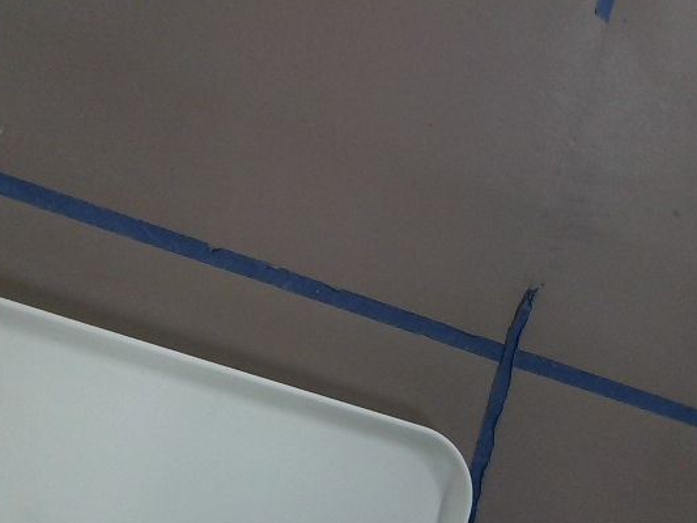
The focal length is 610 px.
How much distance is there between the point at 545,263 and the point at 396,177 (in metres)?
0.10

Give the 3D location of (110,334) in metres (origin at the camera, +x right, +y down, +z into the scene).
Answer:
(-0.108, 0.033, 0.274)

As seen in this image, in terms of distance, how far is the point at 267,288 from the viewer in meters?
0.30

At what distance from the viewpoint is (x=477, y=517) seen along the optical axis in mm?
312

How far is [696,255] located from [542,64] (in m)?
0.14

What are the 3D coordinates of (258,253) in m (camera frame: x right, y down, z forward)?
(-0.045, -0.004, 0.302)

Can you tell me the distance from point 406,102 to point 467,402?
162mm

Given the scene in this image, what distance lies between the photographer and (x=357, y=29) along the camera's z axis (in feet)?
1.07

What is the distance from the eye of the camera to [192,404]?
11.21 inches

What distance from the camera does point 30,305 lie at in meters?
0.28

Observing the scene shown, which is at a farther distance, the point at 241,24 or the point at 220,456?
the point at 241,24

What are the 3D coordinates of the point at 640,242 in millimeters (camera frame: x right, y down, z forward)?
(167, -11, 351)

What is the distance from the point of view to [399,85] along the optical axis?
1.079ft

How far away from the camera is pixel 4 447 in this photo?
265mm

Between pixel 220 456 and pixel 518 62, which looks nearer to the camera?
pixel 220 456

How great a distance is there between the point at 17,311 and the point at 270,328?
11.4cm

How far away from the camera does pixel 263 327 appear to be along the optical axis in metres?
0.30

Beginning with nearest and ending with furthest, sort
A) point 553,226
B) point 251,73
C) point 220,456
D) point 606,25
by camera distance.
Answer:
point 220,456, point 251,73, point 553,226, point 606,25

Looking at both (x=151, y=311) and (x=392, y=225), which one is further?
(x=392, y=225)

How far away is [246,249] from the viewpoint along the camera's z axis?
0.30 m

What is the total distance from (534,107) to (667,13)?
11.2 cm

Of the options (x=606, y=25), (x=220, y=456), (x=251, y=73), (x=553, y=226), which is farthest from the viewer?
(x=606, y=25)

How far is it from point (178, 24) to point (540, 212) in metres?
0.21
